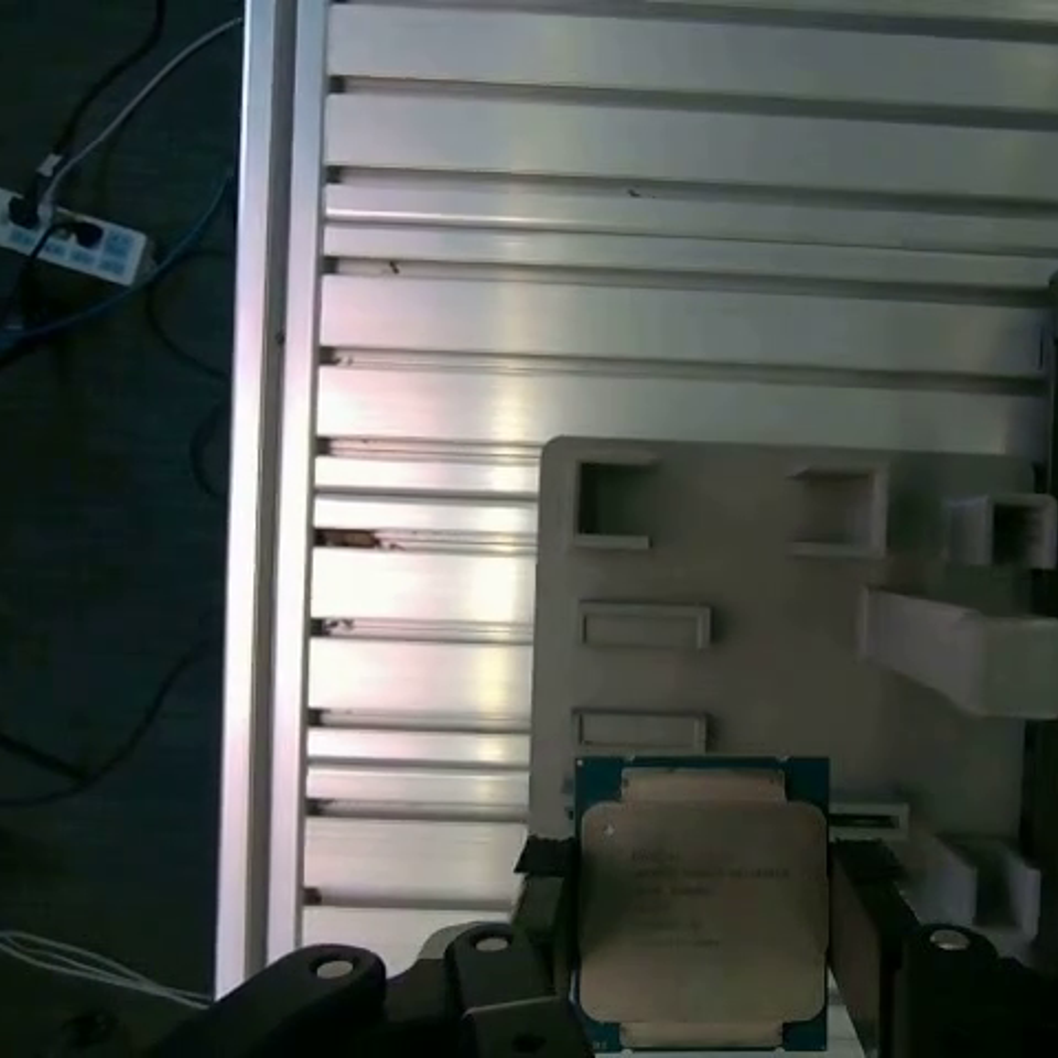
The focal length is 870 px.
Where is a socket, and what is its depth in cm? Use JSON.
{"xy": [120, 258], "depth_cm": 113.9}
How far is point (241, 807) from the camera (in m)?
0.377
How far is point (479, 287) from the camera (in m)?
0.380
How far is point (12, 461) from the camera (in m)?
1.147
